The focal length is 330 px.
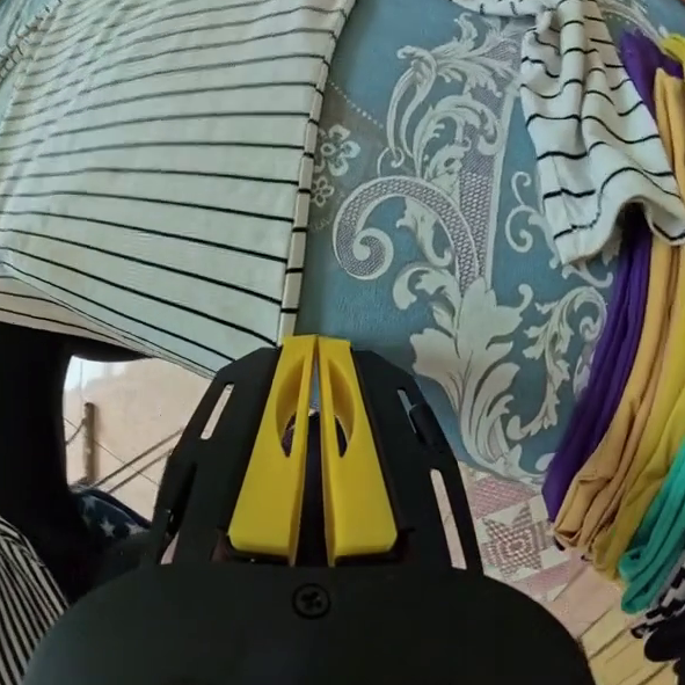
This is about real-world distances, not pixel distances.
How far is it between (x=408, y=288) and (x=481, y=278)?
5.3 centimetres

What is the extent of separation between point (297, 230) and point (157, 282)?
137mm

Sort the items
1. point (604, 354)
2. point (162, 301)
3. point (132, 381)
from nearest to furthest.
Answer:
point (604, 354) → point (162, 301) → point (132, 381)

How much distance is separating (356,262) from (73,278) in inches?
12.35

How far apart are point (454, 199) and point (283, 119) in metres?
0.15

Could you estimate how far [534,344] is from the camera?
216 mm

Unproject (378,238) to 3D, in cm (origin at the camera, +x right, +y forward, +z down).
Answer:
(2.7, 23.0, -7.6)

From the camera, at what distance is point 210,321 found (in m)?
0.25

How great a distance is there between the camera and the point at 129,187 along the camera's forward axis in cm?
25.8

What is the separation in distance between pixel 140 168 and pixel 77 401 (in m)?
1.66

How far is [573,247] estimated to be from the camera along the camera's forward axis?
189mm

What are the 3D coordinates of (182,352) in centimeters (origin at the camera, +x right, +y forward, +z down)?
(-14.7, 27.7, 0.9)

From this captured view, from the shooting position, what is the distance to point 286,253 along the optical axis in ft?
0.76

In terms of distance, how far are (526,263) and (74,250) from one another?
1.427 feet

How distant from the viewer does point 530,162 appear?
0.20m

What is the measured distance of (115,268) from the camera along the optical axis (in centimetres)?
26.7

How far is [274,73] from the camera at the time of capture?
0.22 m

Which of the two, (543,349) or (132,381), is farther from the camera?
(132,381)

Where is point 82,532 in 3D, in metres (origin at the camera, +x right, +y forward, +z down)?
(-0.390, 0.342, 0.290)

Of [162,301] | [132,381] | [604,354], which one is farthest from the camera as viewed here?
[132,381]

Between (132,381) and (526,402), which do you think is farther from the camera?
(132,381)

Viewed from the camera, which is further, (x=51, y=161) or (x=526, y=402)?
(x=51, y=161)

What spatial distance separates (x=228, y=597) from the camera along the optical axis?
42 millimetres
